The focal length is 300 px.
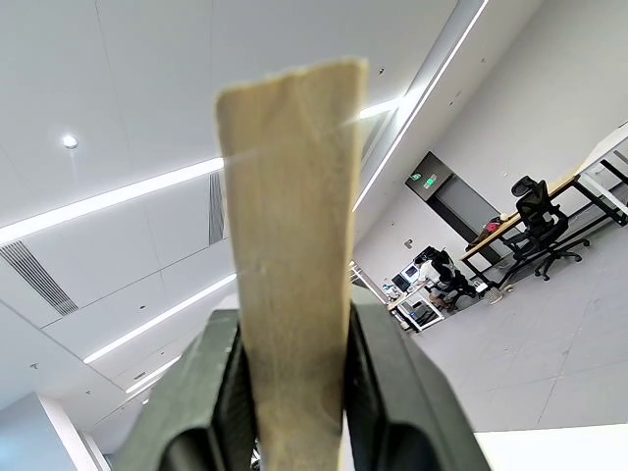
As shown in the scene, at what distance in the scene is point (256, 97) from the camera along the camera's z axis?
0.053 m

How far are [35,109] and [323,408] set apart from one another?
1941mm

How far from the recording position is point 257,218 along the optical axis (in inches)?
2.38

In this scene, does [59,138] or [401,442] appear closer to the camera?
[401,442]

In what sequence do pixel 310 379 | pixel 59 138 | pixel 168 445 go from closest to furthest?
pixel 168 445 → pixel 310 379 → pixel 59 138

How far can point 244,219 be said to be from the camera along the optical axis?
60 mm

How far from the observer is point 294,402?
7.5 cm

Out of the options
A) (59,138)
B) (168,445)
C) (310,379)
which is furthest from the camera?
(59,138)

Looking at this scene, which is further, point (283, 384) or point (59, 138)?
point (59, 138)

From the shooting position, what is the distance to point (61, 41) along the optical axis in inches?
49.09

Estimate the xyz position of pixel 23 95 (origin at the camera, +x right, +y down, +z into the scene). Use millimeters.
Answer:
(-1261, -737, 1288)

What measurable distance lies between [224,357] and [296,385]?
0.067ft

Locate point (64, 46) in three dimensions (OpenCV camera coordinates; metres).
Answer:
(-1.056, -0.934, 1.265)

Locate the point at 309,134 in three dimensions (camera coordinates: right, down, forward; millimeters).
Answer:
(0, -23, 55)

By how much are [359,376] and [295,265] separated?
0.090 feet

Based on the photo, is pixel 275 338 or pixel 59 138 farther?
pixel 59 138

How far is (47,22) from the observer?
1172 mm

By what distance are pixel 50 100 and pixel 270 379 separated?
6.313 ft

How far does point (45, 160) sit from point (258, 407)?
2.057 metres

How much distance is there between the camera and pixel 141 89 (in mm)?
1586

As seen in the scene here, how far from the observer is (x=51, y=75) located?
4.287 feet

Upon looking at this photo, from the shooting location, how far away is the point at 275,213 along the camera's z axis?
60mm
